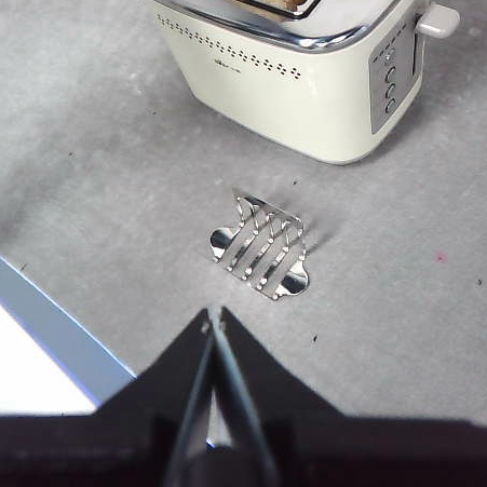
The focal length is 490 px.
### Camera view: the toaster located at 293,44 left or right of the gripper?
right

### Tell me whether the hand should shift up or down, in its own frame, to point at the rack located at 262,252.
down

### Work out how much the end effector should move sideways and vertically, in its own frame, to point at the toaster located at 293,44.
5.8 cm to the right / 6.7 cm up

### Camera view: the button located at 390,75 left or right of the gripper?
right

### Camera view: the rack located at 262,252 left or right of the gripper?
right

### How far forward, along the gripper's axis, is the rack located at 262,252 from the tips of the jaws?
approx. 34.2 cm

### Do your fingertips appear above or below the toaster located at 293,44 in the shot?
below

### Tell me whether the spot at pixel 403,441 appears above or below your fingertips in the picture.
below

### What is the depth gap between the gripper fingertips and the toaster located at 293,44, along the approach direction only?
approx. 28.2 cm

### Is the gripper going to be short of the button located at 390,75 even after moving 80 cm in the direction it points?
no

